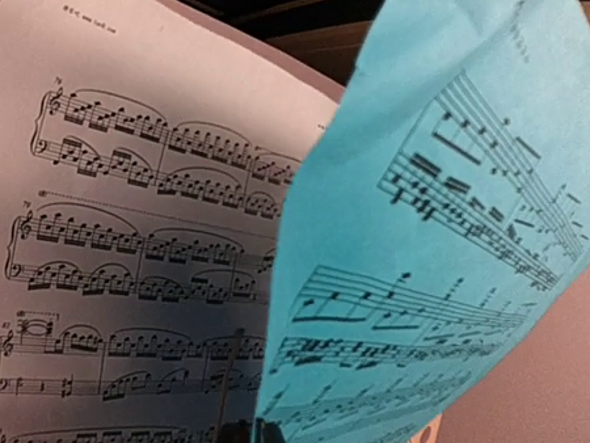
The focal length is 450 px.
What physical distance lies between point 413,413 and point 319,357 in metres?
0.08

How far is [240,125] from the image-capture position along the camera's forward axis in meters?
0.21

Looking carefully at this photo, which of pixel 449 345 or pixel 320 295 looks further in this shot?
pixel 449 345

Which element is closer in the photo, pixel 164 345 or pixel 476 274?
pixel 476 274

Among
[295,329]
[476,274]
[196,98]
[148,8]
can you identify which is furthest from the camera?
[196,98]

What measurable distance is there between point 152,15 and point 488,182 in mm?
137

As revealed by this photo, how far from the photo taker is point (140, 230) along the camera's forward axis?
0.576ft

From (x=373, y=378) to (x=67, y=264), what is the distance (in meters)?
0.12

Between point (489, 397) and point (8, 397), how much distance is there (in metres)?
0.81

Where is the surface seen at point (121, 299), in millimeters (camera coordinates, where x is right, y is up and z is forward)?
(-71, -32, 172)

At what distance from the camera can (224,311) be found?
0.21 metres

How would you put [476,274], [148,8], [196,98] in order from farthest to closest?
[196,98]
[148,8]
[476,274]

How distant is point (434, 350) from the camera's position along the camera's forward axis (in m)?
0.14

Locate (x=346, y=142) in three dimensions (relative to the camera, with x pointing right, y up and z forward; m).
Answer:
(0.010, 0.015, 0.084)

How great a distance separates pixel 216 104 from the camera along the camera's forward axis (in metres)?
0.19

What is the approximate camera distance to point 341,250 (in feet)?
0.31

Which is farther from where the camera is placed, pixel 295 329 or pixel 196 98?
pixel 196 98

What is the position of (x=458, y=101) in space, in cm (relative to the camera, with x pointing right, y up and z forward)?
(3.8, 2.7, 9.7)

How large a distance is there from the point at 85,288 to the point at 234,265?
0.07 meters

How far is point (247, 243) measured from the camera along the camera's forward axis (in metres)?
0.22

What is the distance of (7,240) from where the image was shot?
0.13 metres

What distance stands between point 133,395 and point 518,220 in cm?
16.8

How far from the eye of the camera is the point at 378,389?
13.3 cm
